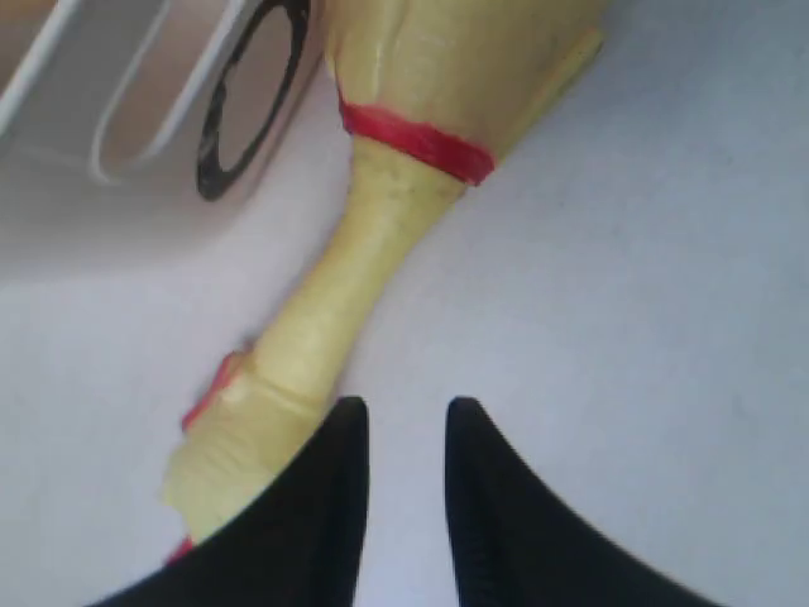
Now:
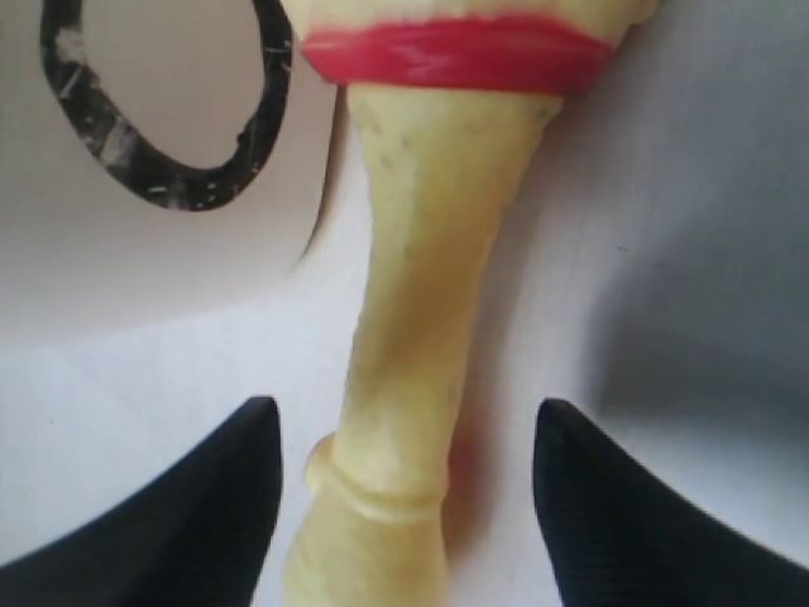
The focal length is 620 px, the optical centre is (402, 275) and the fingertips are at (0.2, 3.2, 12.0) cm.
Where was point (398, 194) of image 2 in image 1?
[395, 214]
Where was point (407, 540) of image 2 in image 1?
[308, 428]
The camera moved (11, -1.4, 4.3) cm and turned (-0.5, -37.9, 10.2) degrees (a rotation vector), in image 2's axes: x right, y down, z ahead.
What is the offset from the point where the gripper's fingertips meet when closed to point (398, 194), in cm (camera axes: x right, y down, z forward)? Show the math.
In image 1: (395, 214)
Lens distortion: small
Without the rotation = (395, 214) rotated by (0.5, 37.9, -10.2) degrees = (855, 151)
Shift in x = 855 - 398 = 457 px
Pixels from centre = 855 - 402 = 453 px
Depth = (focal length * move right - pixels from centre * move ahead) / shift = (620 * 11 - 453 * 4.3) / 457 = (6820 - 1947.9) / 457 = 4872.1 / 457 = 10.7 cm
Right of the camera = (x - centre x) * depth / focal length = (398 - 402) * 10.7 / 620 = -0.1 cm
Down from the camera = (y - centre y) * depth / focal length = (194 - 275) * 10.7 / 620 = -1.4 cm
From the fingertips = (right, down, depth) - fingertips = (-0.1, -1.4, 10.7) - (0.2, 3.2, 12.0) = (-0.3, -4.6, -1.3) cm
If I closed now, would that point be between the fingertips? no
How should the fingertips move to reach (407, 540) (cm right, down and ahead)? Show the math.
In image 1: (308, 428)
Lens distortion: small
Without the rotation = (308, 428) rotated by (0.5, 37.9, -10.2) degrees = (782, 419)
Shift in x = 782 - 407 = 375 px
Pixels from centre = 782 - 402 = 380 px
Depth = (focal length * move right - pixels from centre * move ahead) / shift = (620 * 11 - 380 * 4.3) / 375 = (6820 - 1634) / 375 = 5186 / 375 = 13.8 cm
Right of the camera = (x - centre x) * depth / focal length = (407 - 402) * 13.8 / 620 = 0.1 cm
Down from the camera = (y - centre y) * depth / focal length = (540 - 275) * 13.8 / 620 = 5.9 cm
From the fingertips = (right, down, depth) - fingertips = (0.1, 5.9, 13.8) - (0.2, 3.2, 12.0) = (-0.1, 2.7, 1.8) cm
If I closed now, would that point be between the fingertips? no
